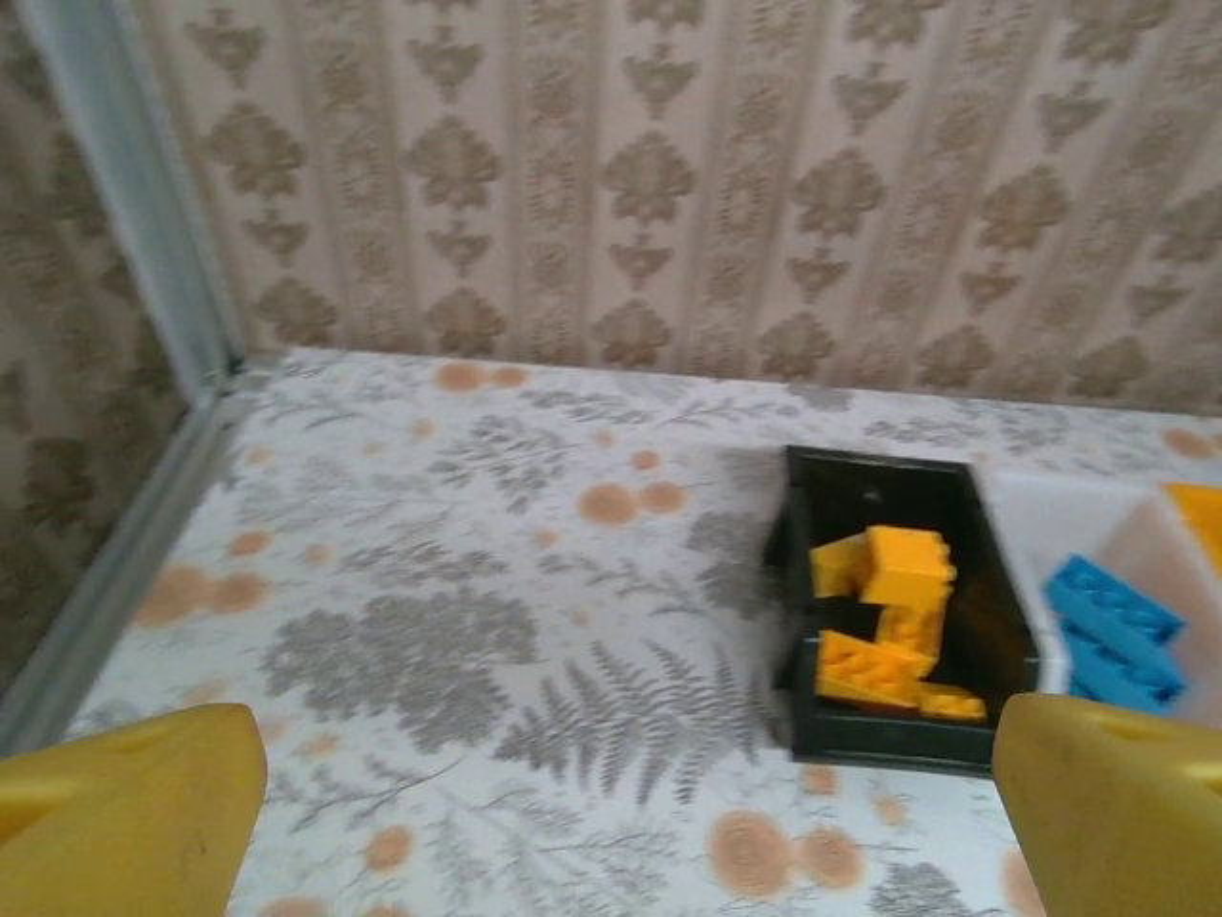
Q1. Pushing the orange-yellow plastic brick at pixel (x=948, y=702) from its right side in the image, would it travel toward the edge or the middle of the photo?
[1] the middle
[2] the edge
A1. 1

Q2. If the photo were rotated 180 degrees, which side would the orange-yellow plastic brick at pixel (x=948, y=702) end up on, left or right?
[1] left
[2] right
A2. 1

